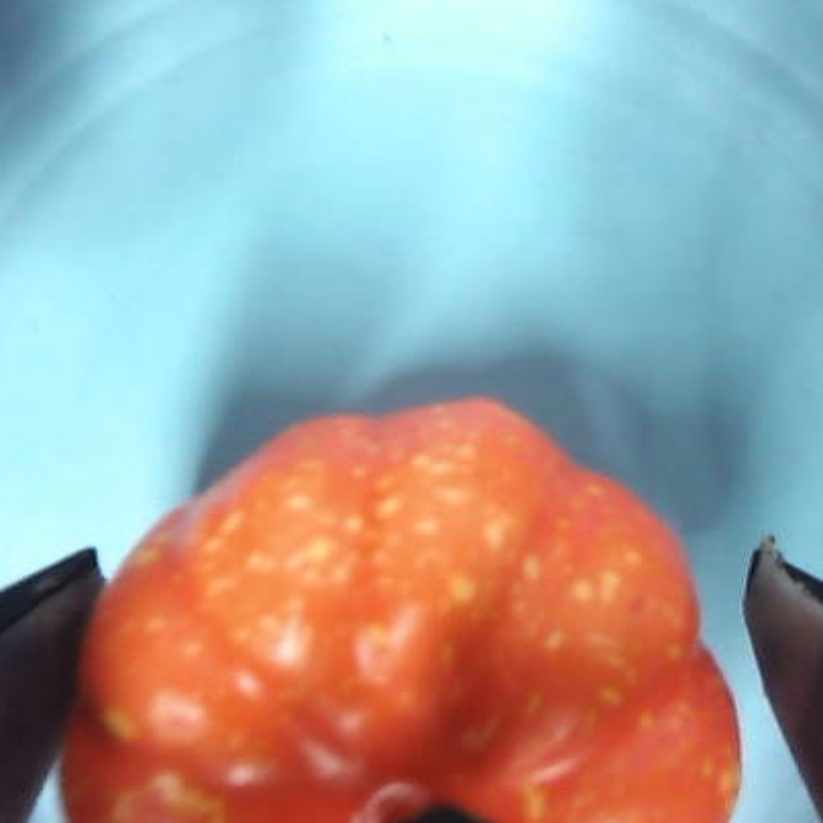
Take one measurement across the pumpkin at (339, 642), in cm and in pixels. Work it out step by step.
True size ≈ 6.8 cm
Edges: (88, 642), (701, 642)
Apparent size = 701 − 88 = 613 px
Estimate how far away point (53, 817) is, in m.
0.153
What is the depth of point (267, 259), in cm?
15.0
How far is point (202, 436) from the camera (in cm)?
15.2
